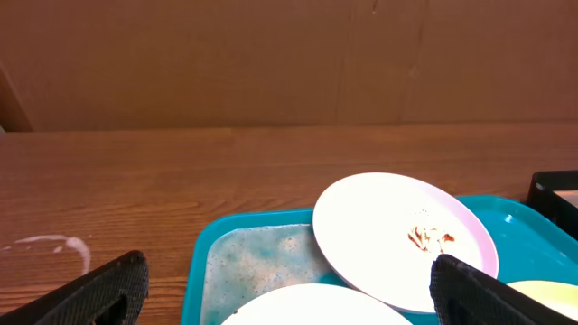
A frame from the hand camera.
[INFO] the teal tray at column 536, row 247 lateral displacement: 28.1 cm to the right
[INFO] the white plate at column 302, row 303 distance (gripper tips): 13.7 cm
